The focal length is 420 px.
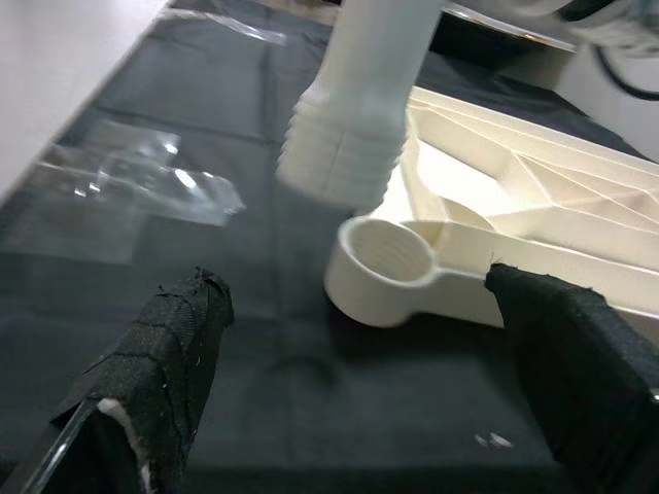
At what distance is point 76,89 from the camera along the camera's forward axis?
320 millimetres

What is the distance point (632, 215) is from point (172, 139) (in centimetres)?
38.1

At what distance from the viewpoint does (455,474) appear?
0.16 meters

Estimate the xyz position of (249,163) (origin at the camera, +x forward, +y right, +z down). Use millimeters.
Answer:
(300, -62, -60)

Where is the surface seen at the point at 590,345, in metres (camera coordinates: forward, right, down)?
(0.068, 0.042, 0.016)

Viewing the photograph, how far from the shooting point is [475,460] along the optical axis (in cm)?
16.7

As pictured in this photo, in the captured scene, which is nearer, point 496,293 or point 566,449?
point 566,449

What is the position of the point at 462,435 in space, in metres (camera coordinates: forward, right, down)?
(0.174, 0.054, 0.080)

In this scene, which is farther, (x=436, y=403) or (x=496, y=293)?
(x=436, y=403)

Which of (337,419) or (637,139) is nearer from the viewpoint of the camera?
(337,419)

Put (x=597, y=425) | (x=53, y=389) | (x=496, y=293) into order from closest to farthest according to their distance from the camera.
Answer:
(x=597, y=425) < (x=496, y=293) < (x=53, y=389)

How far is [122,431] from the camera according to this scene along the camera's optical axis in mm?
57

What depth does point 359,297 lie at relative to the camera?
7.86 inches

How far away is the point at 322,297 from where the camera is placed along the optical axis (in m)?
0.21

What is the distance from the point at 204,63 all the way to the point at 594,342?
0.46m

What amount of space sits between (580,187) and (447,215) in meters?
0.21

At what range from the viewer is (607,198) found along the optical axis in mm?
369

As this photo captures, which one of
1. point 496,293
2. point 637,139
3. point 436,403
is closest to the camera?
point 496,293

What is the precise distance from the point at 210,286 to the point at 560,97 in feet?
3.21

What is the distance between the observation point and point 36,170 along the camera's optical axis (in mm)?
229

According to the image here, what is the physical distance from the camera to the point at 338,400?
171 mm

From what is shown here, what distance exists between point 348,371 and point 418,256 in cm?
6.5

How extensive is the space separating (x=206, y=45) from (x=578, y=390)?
519 mm
